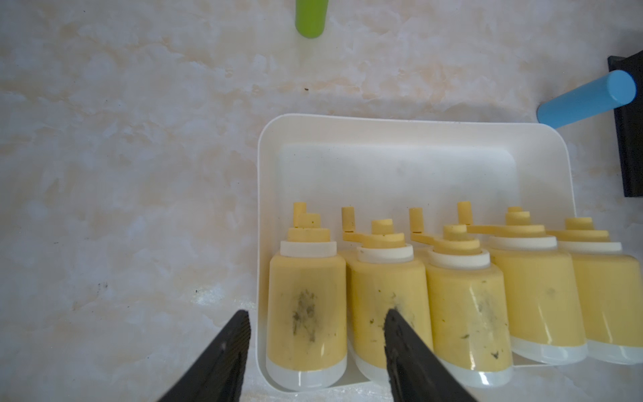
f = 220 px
the endmost yellow sharpener at (306, 299) depth from viewpoint ... 11.6 centimetres
measured distance the green upright cylinder at (310, 17) to the endmost yellow sharpener at (306, 299) ... 22.1 centimetres
viewer distance to the green upright cylinder at (310, 17) ... 20.5 centimetres
estimated depth of the point at (270, 124) ... 17.1 centimetres
